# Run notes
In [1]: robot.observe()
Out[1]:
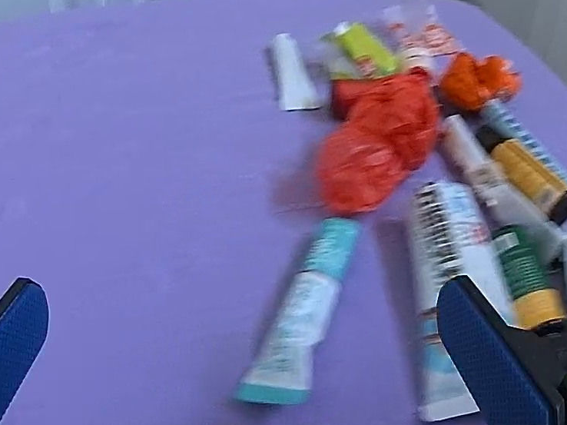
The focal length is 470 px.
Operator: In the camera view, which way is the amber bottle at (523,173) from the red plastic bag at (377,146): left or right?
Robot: right
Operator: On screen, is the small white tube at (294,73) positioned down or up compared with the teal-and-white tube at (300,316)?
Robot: up
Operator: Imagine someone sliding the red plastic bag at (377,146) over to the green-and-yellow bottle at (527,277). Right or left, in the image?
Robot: right
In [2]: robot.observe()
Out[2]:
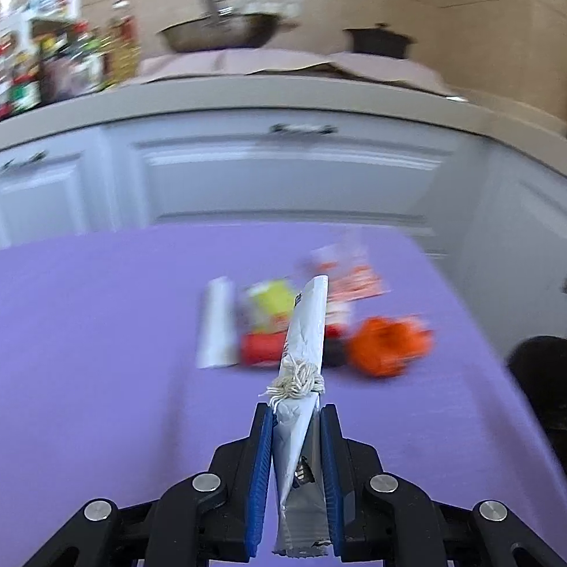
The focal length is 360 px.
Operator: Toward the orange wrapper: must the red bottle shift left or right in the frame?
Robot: right
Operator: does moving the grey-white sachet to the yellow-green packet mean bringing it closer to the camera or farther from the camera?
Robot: farther
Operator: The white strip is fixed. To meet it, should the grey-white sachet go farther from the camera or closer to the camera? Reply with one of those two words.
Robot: farther
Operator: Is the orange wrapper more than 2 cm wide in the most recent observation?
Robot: yes
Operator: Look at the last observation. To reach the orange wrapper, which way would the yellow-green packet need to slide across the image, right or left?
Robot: right
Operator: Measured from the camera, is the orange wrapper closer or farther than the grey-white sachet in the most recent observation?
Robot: farther
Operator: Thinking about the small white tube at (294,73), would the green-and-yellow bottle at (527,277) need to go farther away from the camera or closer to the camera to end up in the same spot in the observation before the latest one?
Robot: farther
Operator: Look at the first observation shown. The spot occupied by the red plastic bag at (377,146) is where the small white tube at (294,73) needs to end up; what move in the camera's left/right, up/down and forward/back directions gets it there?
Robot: right by 2.6 cm, down by 5.1 cm, back by 11.2 cm
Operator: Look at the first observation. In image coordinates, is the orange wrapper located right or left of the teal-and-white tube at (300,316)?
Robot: right
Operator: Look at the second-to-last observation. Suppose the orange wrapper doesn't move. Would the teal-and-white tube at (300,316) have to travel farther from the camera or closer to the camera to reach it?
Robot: farther
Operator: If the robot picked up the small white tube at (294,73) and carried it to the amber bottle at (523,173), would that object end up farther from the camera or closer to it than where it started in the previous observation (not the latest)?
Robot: closer
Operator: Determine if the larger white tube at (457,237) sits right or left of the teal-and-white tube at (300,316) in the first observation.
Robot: right
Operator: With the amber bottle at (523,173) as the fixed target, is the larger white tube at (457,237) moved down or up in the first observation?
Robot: up
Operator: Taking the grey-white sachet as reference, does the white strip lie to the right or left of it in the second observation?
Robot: left
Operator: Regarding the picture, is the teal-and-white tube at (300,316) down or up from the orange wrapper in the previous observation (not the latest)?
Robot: down
